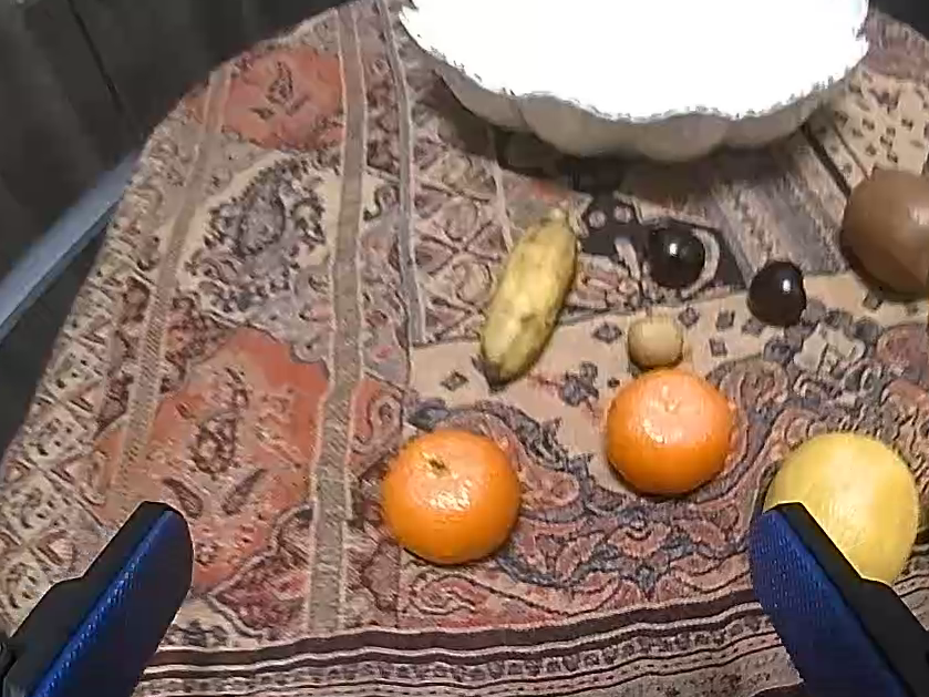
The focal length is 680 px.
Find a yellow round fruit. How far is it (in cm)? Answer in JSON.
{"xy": [856, 499], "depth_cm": 17.8}
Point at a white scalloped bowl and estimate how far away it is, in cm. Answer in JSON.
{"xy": [635, 28], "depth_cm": 44.0}
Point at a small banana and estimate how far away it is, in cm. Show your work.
Pixel: (532, 296)
Edges: (495, 282), (563, 310)
Span in pixels = √((563 − 495)² + (310 − 282)²) = 74 px
Actual span ≈ 3.1 cm
Distance from the camera = focal length × actual span ÷ span in pixels = 680 × 3.1 ÷ 74 = 28.5 cm
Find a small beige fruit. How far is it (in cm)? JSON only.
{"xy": [657, 340], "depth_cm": 26.9}
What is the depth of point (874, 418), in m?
0.244
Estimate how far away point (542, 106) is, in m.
0.304
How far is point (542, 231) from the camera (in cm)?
31.0
